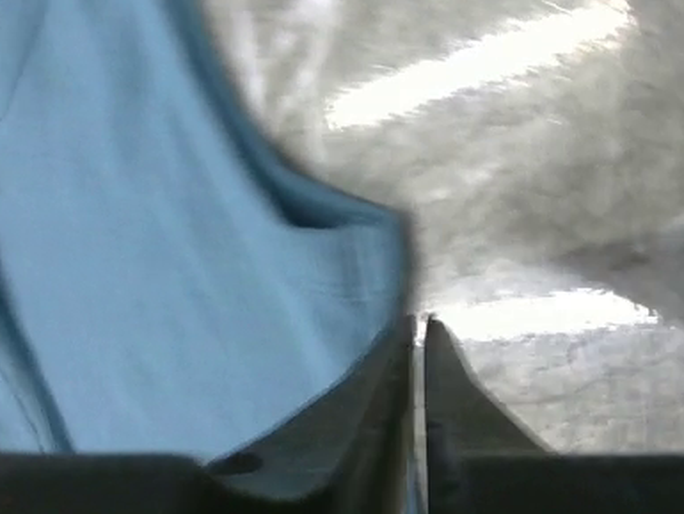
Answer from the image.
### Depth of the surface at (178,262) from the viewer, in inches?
Depth: 9.5 in.

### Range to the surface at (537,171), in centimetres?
About 15.5 cm.

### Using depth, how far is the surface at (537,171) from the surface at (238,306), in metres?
0.114 m

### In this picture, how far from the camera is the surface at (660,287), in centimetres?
The camera is 14.7 cm from the surface at (660,287).

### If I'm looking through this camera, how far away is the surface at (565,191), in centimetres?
The depth is 15.3 cm.

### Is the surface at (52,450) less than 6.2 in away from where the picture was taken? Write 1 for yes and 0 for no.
0

